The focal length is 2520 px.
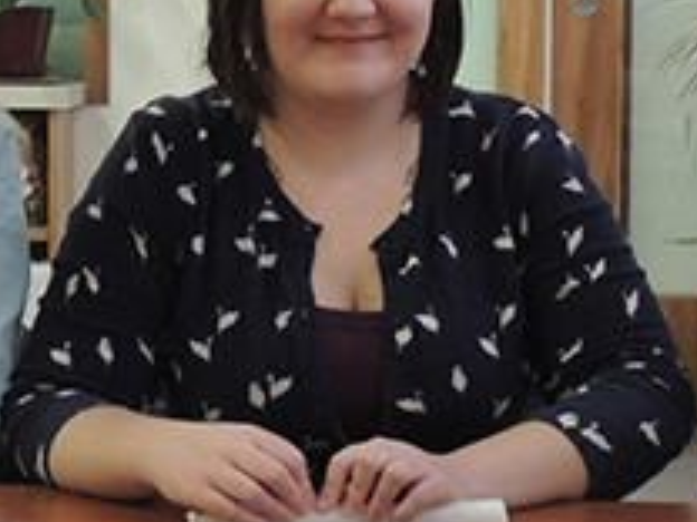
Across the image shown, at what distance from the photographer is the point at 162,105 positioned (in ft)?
8.12

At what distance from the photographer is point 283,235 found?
241 centimetres

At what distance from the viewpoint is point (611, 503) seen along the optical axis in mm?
2183

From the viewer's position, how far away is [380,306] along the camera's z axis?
240 centimetres

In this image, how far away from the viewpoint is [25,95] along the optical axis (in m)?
5.70

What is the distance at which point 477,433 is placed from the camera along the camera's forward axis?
240cm

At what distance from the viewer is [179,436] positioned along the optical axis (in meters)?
2.06

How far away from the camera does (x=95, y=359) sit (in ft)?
7.82

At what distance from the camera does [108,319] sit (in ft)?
7.88
